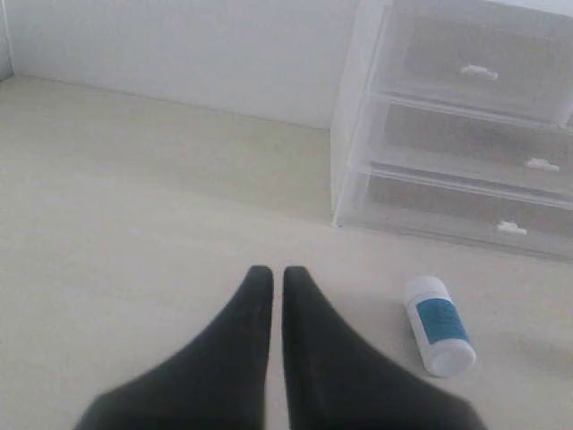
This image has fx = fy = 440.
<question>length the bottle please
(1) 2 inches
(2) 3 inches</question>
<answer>2</answer>
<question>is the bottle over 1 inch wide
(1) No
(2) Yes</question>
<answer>2</answer>
